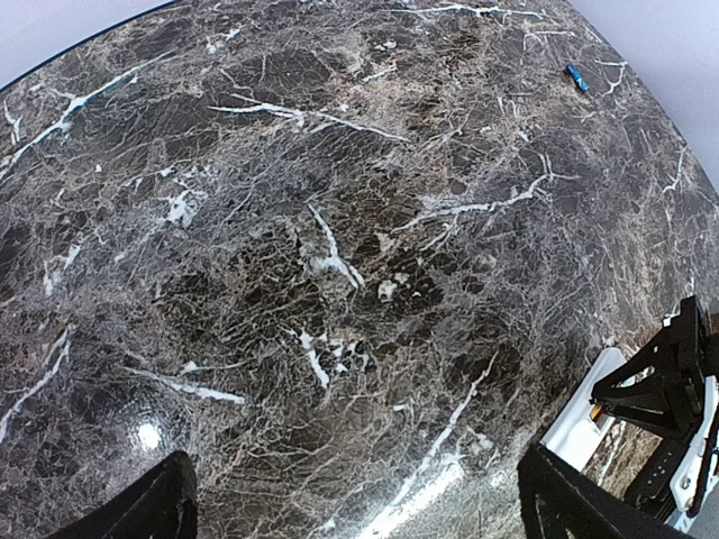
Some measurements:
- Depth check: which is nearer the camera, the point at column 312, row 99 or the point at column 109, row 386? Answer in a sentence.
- The nearer one is the point at column 109, row 386.
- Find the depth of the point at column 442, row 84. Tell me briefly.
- Somewhere near 0.342 metres.
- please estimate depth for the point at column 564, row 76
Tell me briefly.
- Around 0.400 metres.
